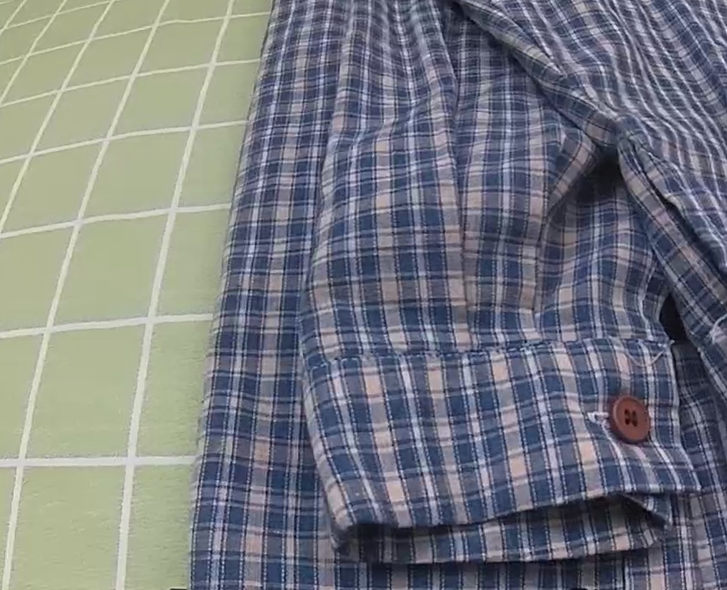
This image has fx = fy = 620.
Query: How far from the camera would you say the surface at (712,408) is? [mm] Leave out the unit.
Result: 160
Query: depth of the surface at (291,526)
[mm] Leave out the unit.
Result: 148
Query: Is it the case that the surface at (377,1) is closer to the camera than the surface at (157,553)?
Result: No
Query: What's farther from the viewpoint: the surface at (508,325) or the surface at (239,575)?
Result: surface at (508,325)
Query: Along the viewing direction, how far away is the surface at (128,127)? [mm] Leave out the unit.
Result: 253
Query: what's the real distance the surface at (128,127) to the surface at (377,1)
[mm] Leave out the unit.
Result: 119
